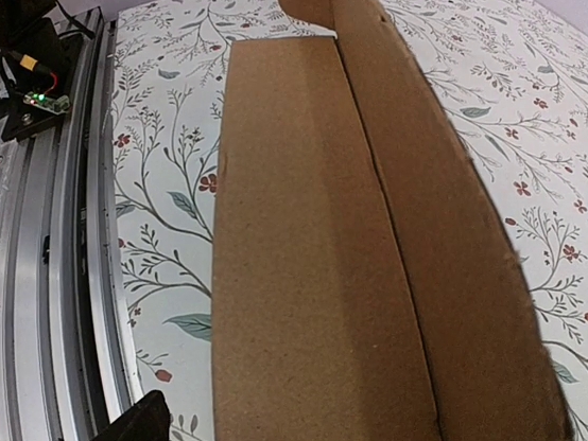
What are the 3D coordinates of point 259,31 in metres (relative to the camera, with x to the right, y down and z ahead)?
(-0.038, -0.202, 0.350)

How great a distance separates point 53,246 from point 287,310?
196 millimetres

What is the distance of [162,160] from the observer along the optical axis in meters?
0.241

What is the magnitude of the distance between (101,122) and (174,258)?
0.538ft

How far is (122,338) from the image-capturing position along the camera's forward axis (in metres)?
0.170

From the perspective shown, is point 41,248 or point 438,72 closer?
point 41,248

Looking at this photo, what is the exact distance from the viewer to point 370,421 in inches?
2.63

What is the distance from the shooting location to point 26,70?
272 millimetres

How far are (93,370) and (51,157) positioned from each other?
0.596 ft

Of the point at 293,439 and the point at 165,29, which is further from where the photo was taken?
the point at 165,29

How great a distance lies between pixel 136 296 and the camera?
0.601 ft

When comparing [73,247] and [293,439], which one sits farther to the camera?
[73,247]

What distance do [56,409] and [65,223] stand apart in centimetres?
12.4

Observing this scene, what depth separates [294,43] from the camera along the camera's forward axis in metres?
0.154

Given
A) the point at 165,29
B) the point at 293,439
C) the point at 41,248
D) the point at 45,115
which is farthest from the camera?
the point at 165,29

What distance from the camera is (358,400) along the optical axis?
0.070m

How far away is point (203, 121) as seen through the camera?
0.263m

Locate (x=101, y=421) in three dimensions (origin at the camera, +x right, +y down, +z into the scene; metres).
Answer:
(-0.102, 0.105, 0.151)

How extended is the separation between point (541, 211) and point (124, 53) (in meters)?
0.420

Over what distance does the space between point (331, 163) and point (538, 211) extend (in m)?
0.188

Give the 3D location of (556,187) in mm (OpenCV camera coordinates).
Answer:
(199, -26, 224)

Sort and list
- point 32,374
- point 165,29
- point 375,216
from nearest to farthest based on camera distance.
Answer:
point 375,216
point 32,374
point 165,29

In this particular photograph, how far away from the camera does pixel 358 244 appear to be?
92 mm
